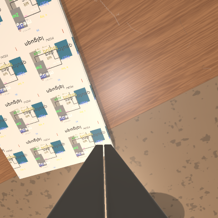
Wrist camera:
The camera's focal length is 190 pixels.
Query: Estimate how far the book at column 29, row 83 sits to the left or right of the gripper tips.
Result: 8.4 cm left
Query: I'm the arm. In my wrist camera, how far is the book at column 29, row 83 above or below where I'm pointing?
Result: 3.2 cm up
